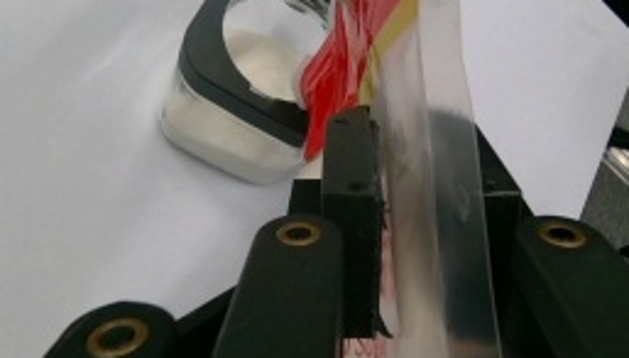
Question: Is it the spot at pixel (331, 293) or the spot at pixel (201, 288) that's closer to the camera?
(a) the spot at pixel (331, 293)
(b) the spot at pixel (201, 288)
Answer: (a)

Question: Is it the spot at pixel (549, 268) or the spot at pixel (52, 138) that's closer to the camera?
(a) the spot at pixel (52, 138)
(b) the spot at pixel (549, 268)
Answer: (b)

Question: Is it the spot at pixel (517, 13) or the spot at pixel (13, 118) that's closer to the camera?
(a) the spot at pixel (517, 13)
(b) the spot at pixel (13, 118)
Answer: (b)

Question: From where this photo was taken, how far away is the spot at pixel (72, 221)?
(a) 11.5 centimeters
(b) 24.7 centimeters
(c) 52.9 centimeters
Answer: (b)

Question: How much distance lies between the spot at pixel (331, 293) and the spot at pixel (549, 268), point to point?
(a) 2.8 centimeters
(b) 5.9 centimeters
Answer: (a)

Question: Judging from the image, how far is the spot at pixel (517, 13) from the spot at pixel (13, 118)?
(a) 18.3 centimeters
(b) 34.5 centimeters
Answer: (b)

